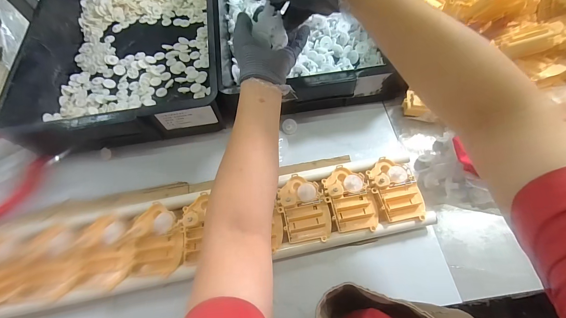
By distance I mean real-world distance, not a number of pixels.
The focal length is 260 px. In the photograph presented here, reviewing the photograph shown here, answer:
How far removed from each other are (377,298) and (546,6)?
61.0 centimetres

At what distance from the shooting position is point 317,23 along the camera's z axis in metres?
0.54

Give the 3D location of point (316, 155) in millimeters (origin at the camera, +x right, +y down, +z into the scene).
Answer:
(60, -6, 463)

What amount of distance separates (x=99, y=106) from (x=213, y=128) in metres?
0.24

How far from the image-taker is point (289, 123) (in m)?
0.47

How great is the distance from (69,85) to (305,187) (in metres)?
0.52

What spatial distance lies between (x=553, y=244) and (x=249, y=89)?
303mm

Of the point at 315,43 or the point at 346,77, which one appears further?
the point at 315,43

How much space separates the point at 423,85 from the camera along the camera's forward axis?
27.5 centimetres

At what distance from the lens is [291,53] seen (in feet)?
1.24

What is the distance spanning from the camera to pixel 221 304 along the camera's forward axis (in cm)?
20.0

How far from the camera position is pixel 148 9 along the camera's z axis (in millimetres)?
630

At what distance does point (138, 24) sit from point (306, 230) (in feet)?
2.06

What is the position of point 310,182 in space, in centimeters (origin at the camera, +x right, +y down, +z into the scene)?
(4.3, 3.6, 40.3)

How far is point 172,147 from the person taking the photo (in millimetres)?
509

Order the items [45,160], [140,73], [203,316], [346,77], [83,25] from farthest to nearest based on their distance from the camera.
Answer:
[83,25] > [140,73] > [45,160] > [346,77] > [203,316]

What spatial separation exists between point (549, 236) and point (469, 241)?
0.25m

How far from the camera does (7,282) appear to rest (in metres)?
0.36

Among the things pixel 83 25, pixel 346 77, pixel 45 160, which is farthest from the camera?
pixel 83 25

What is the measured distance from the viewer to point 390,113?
1.627 ft

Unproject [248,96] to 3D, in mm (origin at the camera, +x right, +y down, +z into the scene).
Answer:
(-43, -77, 318)

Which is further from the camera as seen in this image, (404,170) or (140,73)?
(140,73)

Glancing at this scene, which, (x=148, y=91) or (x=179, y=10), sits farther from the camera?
(x=179, y=10)
